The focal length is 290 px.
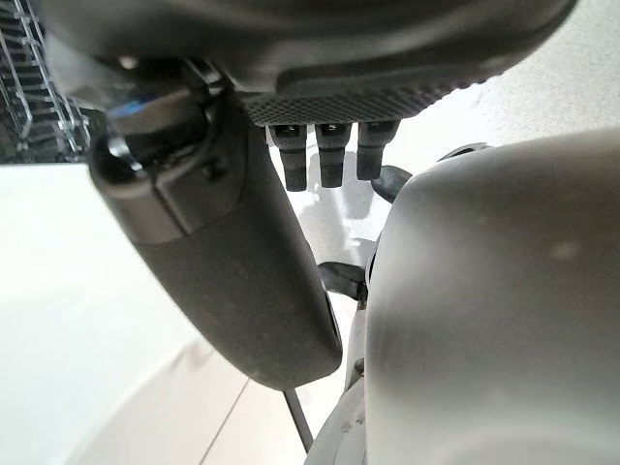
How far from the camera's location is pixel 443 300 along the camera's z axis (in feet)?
0.232

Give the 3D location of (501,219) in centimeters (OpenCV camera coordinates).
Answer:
(4.4, -0.5, 6.7)

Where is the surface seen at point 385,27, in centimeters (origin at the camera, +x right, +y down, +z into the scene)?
(1.2, -3.3, 4.6)

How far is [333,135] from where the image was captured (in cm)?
14.5

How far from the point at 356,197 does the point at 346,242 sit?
0.350ft

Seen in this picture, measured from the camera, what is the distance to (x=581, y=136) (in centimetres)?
6.5

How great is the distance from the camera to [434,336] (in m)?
0.068

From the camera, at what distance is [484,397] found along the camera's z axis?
0.056 meters

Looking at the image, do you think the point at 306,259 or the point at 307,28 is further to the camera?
the point at 306,259

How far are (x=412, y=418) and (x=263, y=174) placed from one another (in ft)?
0.204

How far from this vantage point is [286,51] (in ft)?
0.159

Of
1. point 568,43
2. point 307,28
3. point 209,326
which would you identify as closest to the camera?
point 307,28

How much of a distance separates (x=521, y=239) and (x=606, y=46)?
730 millimetres

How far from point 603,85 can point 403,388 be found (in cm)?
75.6

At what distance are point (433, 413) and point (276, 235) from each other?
0.050 metres

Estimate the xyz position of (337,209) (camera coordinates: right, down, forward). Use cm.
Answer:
(6.0, -6.9, 63.0)

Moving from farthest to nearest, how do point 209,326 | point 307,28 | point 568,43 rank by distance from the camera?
point 568,43 → point 209,326 → point 307,28

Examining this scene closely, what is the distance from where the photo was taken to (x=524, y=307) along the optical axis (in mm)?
58

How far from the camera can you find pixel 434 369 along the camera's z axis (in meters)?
0.063

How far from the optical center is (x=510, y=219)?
0.217 feet

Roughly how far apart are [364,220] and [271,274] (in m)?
0.584

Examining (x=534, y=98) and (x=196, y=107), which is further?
(x=534, y=98)
